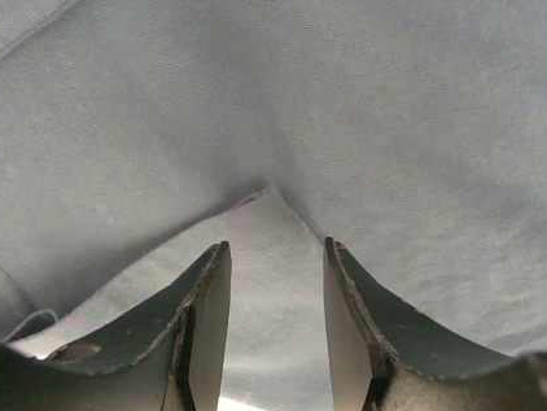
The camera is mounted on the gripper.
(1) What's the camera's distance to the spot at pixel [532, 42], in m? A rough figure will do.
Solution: Around 0.13 metres
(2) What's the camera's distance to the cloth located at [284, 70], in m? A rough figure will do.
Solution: Around 0.15 metres
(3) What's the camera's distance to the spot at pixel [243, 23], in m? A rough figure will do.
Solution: Around 0.14 metres
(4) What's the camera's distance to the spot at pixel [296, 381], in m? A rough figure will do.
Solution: Around 0.22 metres
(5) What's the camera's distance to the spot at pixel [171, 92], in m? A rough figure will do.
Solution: Around 0.15 metres
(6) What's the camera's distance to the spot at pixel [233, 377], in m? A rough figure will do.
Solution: Around 0.22 metres
